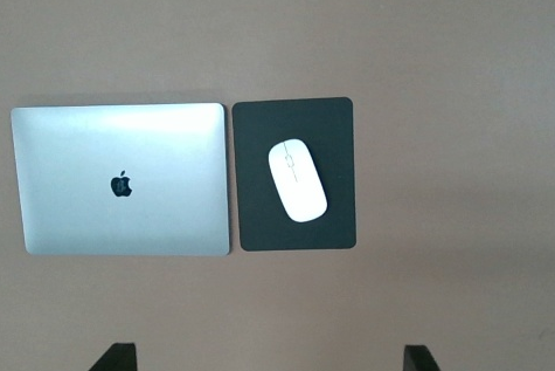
If each half of the frame held a separate inventory, which half's inventory, right or left, would be missing the closed silver laptop? right
If the centre marker had to be moved to sit on the closed silver laptop, should the marker go right or left? left
